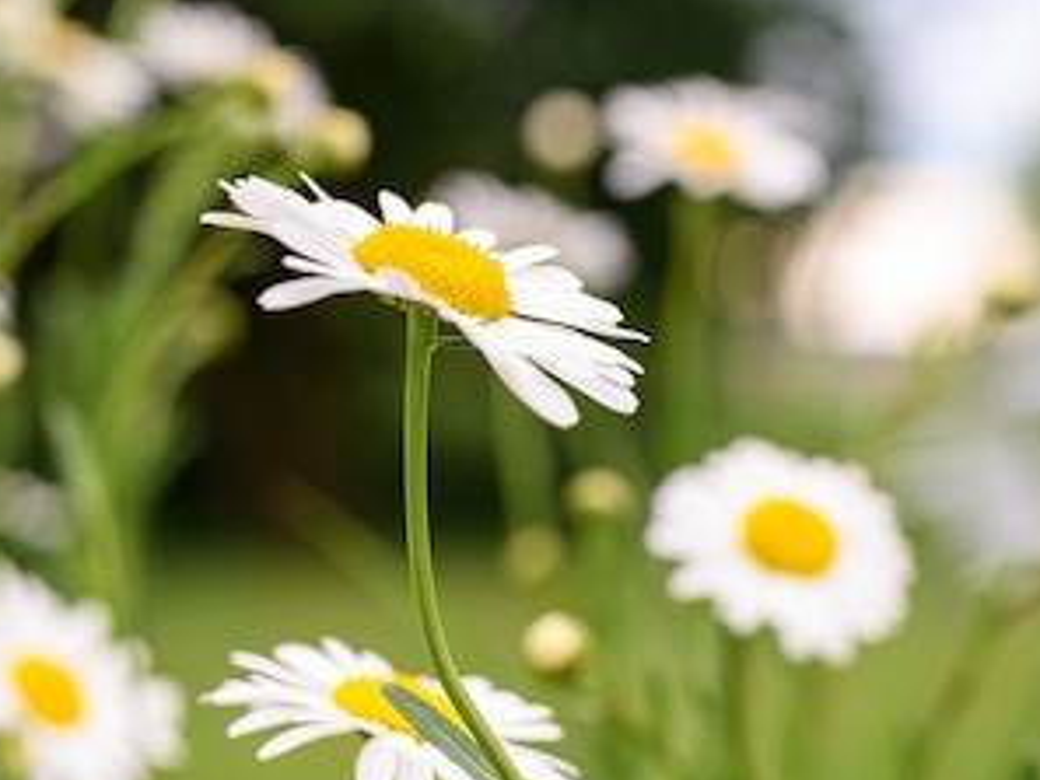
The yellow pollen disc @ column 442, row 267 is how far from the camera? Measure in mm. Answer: 354 millimeters
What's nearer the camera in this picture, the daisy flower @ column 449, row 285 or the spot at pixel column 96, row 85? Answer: The daisy flower @ column 449, row 285
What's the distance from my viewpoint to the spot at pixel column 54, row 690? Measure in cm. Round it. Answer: 55 centimeters
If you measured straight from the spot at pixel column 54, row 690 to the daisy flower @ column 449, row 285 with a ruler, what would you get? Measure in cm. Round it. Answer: 21 centimeters
